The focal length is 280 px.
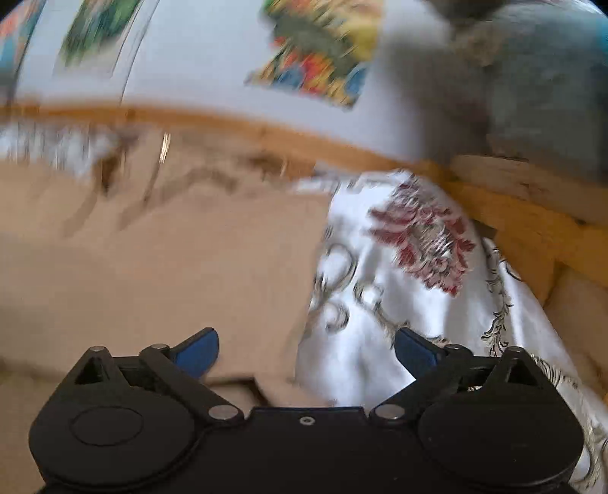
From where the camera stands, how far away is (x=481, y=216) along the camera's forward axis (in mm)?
373

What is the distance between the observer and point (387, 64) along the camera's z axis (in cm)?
48.5

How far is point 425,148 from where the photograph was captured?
21.74 inches

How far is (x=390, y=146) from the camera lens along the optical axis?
549 mm

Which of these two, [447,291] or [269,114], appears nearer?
[447,291]

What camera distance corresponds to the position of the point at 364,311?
0.22 m

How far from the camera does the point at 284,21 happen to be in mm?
439

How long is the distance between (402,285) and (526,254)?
7.28 inches

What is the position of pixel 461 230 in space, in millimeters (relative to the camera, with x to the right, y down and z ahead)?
(200, -40, 336)

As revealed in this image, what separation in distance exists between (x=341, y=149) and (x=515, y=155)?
301 millimetres

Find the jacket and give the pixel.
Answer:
(152,258)

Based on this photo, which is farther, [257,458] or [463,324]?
[463,324]

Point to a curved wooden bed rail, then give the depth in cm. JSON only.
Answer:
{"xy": [513, 213], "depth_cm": 30.7}

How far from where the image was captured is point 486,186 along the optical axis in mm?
399

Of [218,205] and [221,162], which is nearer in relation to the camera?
[218,205]

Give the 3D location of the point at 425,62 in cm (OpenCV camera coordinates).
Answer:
(25.6, -44.0, 48.2)

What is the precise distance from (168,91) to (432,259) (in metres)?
0.59

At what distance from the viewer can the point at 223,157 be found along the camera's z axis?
0.40m

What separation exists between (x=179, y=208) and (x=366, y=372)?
274 mm
